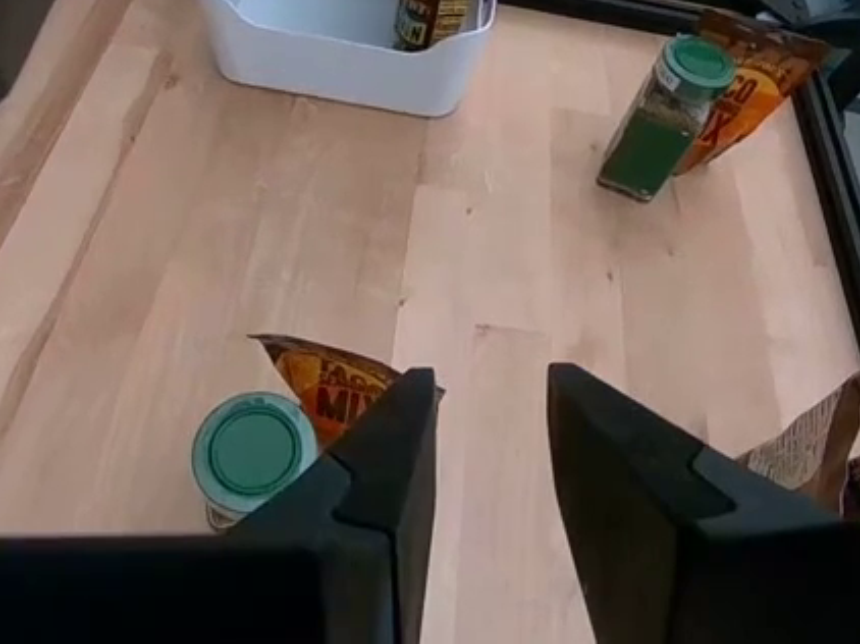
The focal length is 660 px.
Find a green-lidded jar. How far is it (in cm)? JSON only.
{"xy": [255, 441], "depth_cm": 24.0}
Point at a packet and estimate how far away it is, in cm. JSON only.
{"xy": [775, 54], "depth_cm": 39.9}
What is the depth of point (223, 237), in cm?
40.5
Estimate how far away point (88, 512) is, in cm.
31.5
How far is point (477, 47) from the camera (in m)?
0.426
